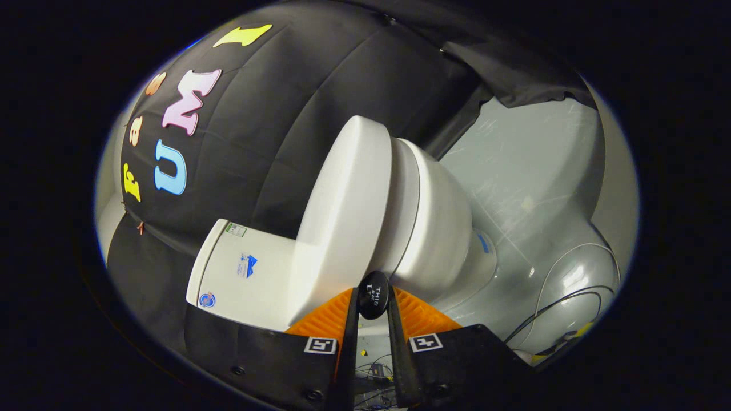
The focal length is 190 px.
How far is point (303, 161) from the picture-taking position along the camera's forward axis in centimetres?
68.0

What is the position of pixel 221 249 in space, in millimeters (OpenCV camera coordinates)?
(-429, 119, 406)

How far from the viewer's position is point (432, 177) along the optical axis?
191 millimetres

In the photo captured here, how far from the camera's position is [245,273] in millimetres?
399

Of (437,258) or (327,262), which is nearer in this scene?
(327,262)

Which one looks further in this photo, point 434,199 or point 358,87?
point 358,87

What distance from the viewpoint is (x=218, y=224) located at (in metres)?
0.460

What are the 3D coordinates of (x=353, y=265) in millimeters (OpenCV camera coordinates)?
(-13, 49, 146)

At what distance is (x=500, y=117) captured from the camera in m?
0.507

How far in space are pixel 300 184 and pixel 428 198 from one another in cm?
68.1

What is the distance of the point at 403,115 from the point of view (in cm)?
62.0

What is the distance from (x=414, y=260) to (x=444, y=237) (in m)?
0.047

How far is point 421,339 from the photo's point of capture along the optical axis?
6.5 cm

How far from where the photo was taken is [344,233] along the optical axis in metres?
0.142

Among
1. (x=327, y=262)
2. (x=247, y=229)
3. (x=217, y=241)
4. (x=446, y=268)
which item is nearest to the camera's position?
(x=327, y=262)

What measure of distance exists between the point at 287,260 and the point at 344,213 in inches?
17.68

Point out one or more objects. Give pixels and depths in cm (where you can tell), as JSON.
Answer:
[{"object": "scuffed grey floor", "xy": [530, 172]}, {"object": "black cloth booth wall", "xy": [274, 114], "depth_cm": 52.5}, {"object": "rounded white ceramic toilet bowl", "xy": [439, 228], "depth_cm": 17.9}, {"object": "smooth white plastic toilet lid", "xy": [342, 217], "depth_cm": 14.1}, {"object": "boxy white cistern", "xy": [245, 274], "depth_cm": 39.8}]

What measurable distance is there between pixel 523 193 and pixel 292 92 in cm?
83.7
